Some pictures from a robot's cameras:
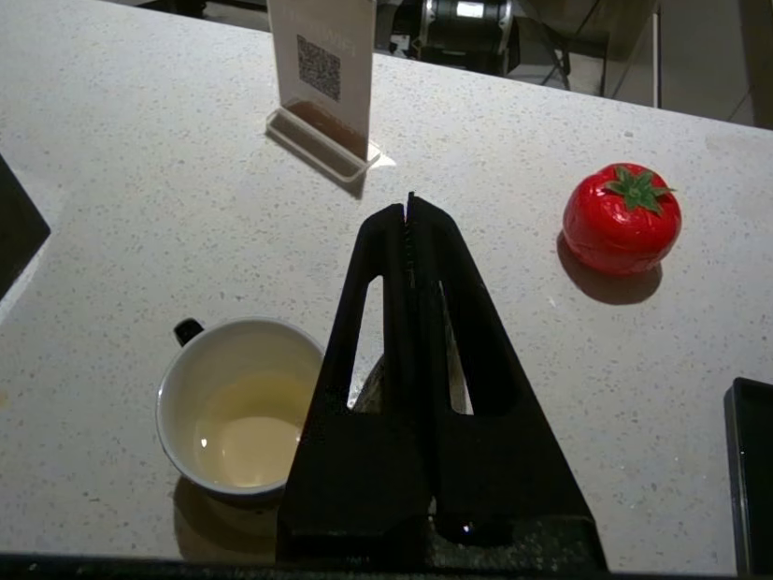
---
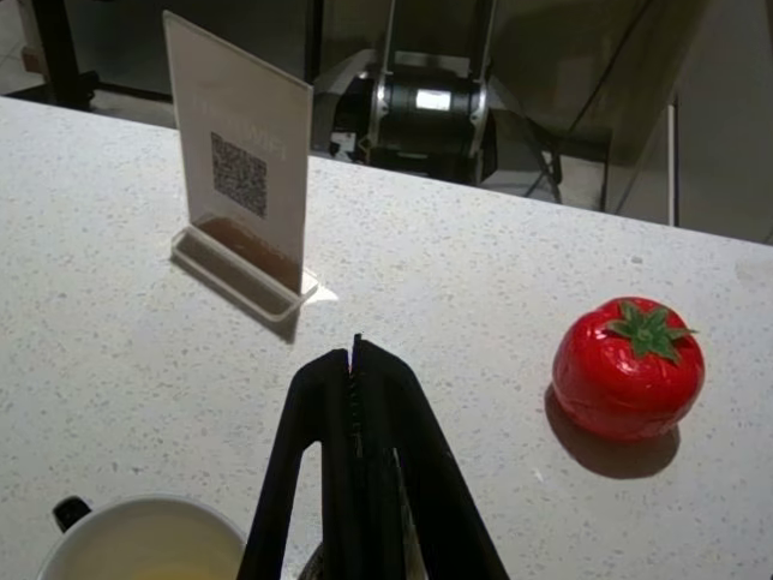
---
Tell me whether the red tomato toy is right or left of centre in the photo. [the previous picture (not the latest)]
right
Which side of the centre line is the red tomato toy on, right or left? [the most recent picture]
right
